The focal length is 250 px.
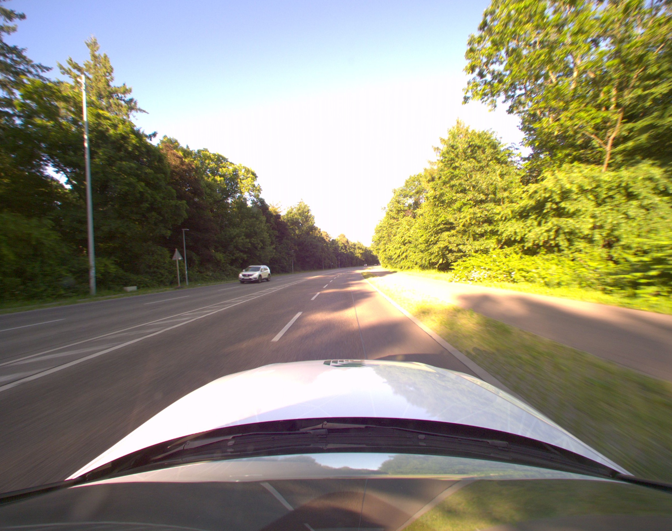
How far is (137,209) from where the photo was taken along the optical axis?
19.3m

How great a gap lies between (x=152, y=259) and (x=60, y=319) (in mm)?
14998

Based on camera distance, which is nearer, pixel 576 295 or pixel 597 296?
pixel 597 296

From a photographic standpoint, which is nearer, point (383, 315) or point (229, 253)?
point (383, 315)

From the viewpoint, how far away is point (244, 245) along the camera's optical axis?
1416 inches

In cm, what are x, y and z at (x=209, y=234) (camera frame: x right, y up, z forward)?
(-1476, 330, 2832)

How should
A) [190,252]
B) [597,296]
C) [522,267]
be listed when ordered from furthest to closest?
[190,252] > [522,267] > [597,296]

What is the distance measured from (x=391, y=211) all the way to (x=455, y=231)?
32.0 meters

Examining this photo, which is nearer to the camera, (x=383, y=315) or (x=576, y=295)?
(x=383, y=315)

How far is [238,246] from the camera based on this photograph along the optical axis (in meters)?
35.5

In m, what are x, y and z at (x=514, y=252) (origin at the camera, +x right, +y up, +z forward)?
(10.91, 0.71, 15.77)

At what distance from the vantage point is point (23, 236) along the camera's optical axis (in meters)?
12.7

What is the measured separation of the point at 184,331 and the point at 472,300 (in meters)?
9.25

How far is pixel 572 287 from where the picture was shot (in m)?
9.42

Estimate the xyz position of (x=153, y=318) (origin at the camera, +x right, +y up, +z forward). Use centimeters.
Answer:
(-563, -162, 758)

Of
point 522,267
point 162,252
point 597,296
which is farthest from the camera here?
point 162,252

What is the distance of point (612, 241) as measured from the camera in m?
13.0

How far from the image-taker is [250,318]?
289 inches

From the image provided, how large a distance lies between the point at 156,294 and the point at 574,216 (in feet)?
74.3

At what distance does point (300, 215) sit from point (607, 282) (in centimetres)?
6935

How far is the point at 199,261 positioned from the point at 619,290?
32.1m

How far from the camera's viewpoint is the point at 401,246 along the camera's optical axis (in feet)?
134

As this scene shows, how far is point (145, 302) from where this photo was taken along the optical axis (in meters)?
11.2
